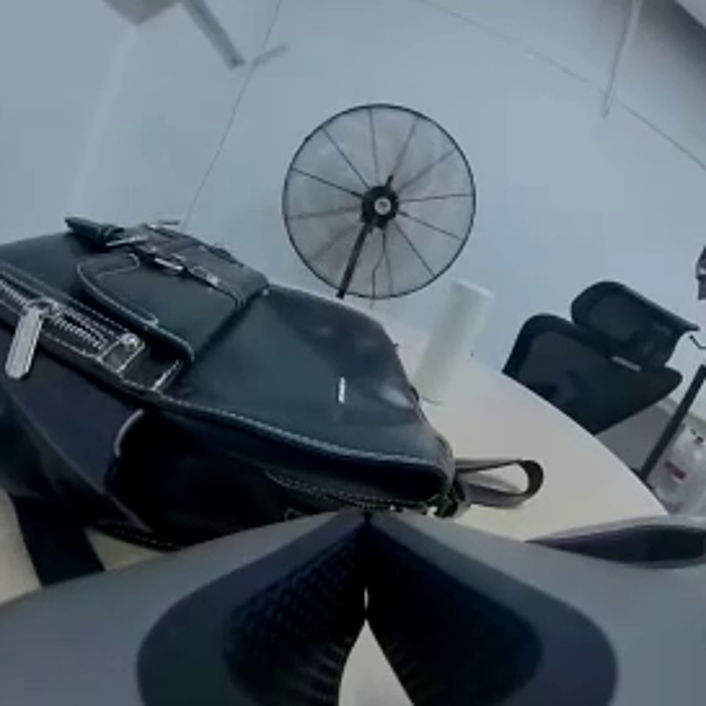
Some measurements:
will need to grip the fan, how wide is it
30.3 in
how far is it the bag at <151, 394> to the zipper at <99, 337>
1.4 in
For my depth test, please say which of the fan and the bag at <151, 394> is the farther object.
the fan
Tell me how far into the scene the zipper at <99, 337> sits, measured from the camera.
5.9 in
